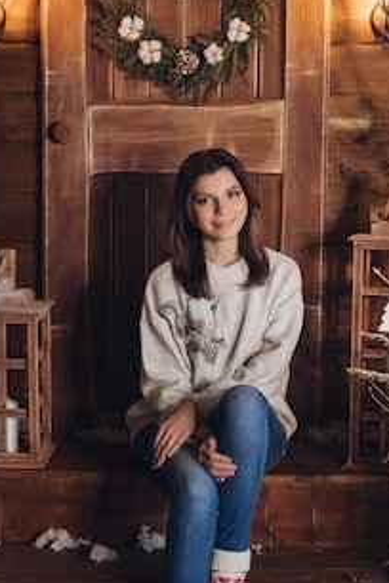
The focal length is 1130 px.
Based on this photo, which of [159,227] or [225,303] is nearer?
[225,303]

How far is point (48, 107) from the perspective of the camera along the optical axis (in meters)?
4.50

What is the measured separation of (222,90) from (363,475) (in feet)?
5.36

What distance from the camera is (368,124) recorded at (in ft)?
14.8

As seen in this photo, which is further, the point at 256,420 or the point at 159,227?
the point at 159,227

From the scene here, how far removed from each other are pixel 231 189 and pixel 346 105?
3.35 ft

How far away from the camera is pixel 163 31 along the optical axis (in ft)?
14.8

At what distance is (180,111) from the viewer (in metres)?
4.50

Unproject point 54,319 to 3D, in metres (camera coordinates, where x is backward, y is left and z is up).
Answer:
(-4.58, 0.57, -0.11)

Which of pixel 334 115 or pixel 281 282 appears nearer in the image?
pixel 281 282

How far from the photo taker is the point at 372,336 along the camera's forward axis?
3.72 m

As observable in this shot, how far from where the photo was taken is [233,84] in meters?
4.53

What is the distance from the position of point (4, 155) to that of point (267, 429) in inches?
70.3

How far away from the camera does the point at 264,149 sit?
177 inches

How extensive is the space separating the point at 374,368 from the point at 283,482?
574 mm

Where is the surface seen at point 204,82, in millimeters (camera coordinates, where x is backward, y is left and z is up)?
(-4462, -42, 828)

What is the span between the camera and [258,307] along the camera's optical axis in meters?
3.78

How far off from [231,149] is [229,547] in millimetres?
1756

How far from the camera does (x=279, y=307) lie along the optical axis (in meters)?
3.81

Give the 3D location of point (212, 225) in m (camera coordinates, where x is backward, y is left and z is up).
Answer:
(-3.71, -0.06, 0.22)

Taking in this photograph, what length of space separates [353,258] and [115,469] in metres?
1.16
